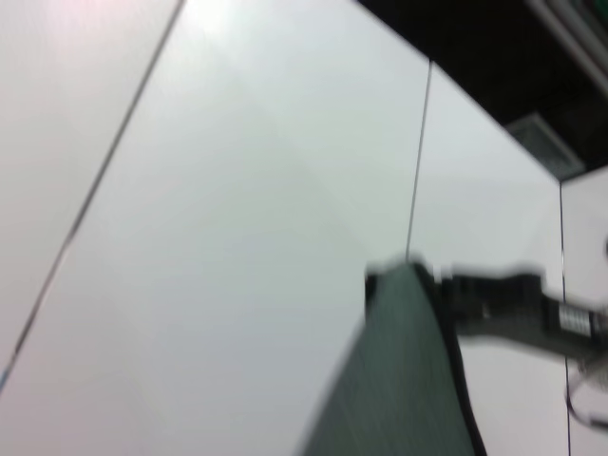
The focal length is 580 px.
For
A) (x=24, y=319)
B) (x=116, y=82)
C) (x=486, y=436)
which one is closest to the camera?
(x=24, y=319)

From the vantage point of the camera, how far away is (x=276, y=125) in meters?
0.689

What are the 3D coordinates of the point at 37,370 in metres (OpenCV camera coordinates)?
(-0.209, 0.113, 0.471)

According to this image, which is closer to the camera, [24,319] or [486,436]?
[24,319]

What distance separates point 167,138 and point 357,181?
0.253m

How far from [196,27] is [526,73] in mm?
1718

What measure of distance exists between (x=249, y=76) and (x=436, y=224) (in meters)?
0.321

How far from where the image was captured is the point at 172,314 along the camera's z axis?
54.6 cm

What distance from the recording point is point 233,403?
0.551 meters

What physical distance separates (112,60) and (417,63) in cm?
47.8

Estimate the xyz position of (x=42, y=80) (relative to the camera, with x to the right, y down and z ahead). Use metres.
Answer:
(-0.238, -0.141, 0.546)

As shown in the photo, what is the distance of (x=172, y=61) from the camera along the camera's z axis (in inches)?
24.95

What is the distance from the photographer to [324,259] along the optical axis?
666mm

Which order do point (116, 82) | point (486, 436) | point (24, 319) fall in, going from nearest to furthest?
point (24, 319), point (116, 82), point (486, 436)

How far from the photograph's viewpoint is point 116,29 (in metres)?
0.606

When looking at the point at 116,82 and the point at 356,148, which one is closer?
the point at 116,82

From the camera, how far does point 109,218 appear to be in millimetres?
542

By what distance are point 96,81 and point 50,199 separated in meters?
0.136

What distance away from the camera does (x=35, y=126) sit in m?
0.529

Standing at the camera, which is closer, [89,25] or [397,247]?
[89,25]

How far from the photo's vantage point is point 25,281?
19.17 inches

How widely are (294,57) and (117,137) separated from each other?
0.897 ft

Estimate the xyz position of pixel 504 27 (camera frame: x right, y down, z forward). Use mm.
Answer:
(681, -670, 1919)
